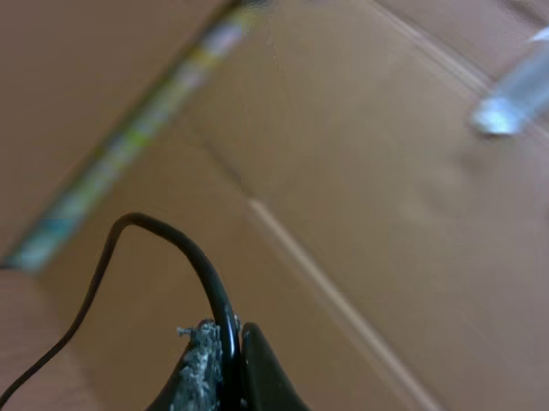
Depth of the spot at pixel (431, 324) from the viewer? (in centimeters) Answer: Somewhere near 43.8 centimeters.
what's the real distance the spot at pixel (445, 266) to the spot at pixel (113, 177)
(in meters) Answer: approx 0.516 meters
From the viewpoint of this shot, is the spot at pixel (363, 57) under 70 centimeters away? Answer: Yes
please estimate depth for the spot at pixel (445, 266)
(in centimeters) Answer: Roughly 43.7 centimeters from the viewpoint.
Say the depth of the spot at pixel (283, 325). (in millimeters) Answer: Depth: 496 millimeters.
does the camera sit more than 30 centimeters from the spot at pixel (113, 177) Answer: Yes
